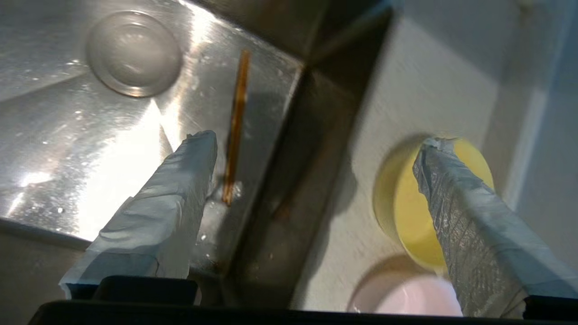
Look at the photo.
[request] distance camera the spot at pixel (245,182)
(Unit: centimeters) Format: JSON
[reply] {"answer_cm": 46.2}
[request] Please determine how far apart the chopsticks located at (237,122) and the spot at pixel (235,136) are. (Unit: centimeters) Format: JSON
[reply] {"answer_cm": 2.4}
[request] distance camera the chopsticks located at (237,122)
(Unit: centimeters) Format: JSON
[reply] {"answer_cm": 46.0}
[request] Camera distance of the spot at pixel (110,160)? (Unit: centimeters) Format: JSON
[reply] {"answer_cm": 40.4}
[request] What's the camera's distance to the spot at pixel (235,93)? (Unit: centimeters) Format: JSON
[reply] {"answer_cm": 46.1}
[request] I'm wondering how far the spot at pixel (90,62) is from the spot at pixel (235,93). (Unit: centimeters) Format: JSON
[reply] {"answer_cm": 20.1}
